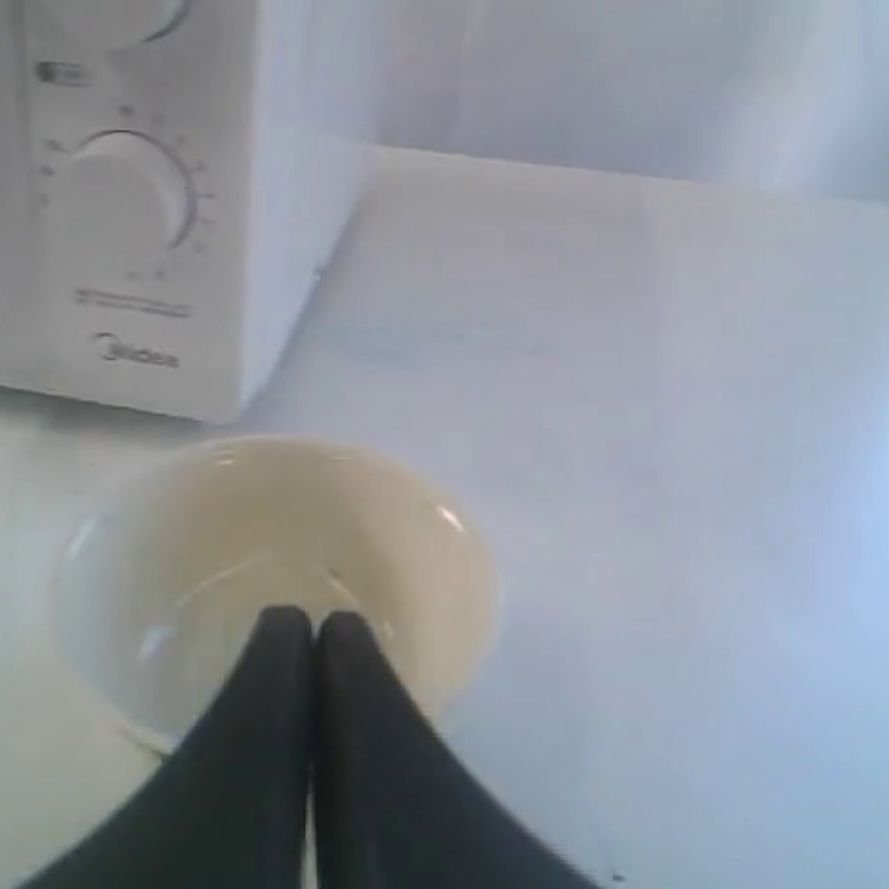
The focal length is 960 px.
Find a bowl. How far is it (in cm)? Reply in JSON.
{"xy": [261, 526], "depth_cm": 33.9}
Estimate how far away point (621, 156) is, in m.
0.74
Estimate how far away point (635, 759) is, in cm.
28.8
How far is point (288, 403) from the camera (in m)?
0.44
